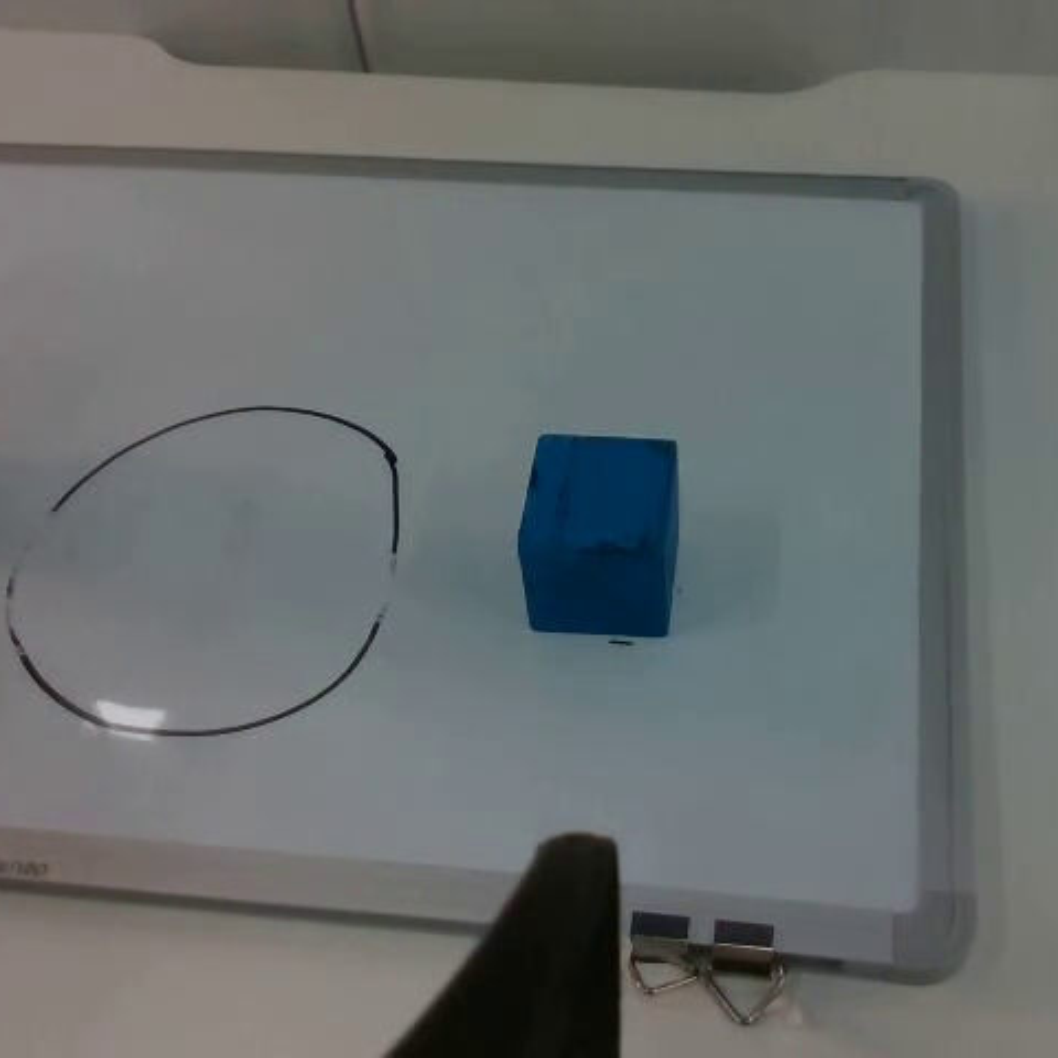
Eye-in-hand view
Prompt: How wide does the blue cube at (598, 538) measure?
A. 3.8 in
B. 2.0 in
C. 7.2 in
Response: B. 2.0 in

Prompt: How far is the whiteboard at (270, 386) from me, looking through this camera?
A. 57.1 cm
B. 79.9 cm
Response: A. 57.1 cm

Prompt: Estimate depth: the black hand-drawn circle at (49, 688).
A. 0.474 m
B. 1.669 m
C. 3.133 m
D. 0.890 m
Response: A. 0.474 m

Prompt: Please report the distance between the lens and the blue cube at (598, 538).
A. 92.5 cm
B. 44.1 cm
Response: B. 44.1 cm

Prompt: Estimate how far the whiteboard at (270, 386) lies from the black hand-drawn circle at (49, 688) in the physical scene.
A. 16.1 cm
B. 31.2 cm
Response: A. 16.1 cm

